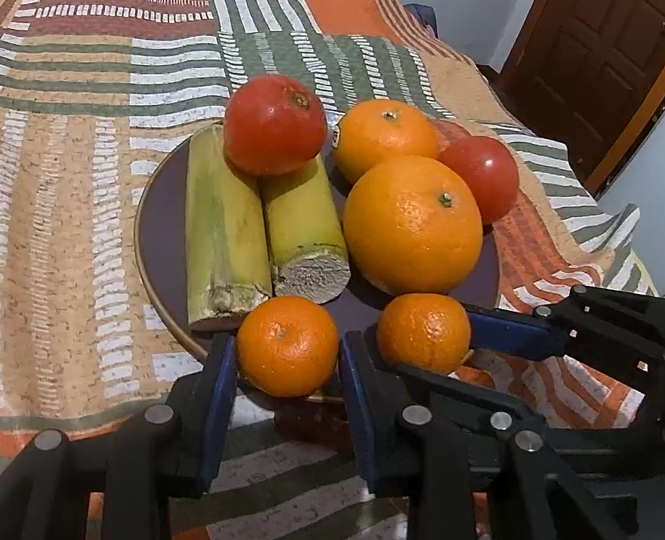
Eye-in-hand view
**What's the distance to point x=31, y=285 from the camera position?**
About 13.0 centimetres.

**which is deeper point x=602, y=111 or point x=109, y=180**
Point x=602, y=111.

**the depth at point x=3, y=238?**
About 12.4 centimetres.

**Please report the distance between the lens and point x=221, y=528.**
About 11.0 centimetres.

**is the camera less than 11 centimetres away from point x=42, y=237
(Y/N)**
N.

